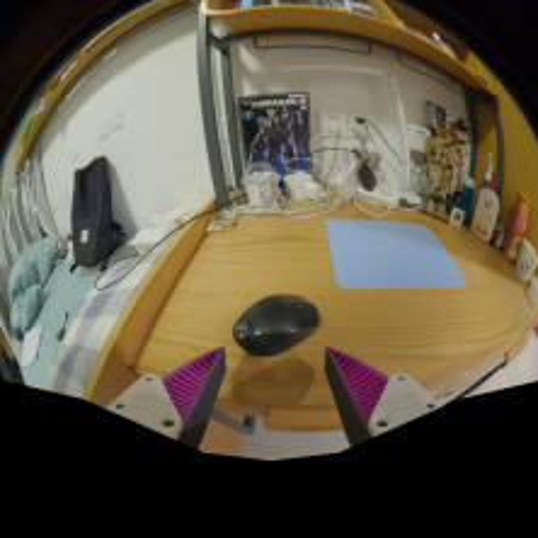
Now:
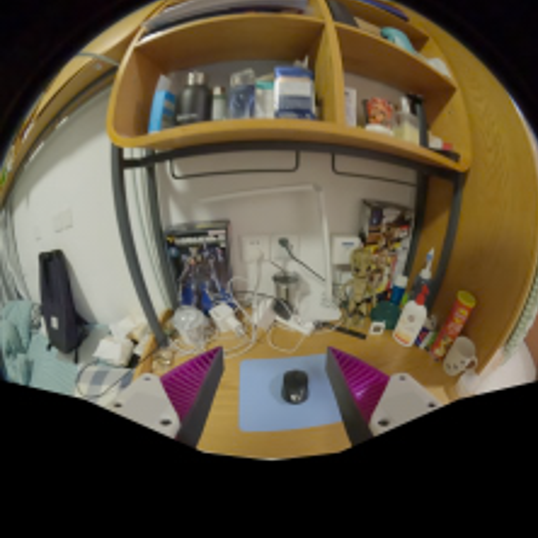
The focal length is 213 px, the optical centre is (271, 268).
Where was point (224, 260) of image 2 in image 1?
[304, 123]
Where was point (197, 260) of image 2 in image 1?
[274, 122]
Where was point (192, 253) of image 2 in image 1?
[270, 115]
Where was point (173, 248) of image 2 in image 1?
[248, 111]
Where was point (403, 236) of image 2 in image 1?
[465, 140]
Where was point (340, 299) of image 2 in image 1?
[417, 187]
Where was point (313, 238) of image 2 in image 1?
[388, 122]
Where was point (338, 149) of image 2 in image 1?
[401, 50]
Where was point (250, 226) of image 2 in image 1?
[328, 102]
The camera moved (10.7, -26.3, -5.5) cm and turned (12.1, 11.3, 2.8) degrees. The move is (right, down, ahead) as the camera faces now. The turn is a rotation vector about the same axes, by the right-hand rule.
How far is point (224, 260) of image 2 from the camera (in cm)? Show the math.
In image 1: (304, 123)
Lens distortion: too large to triangulate
Depth by eye ≈ 60.2 cm
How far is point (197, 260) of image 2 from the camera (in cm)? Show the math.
In image 1: (274, 122)
Lens distortion: too large to triangulate
Depth by eye ≈ 59.3 cm
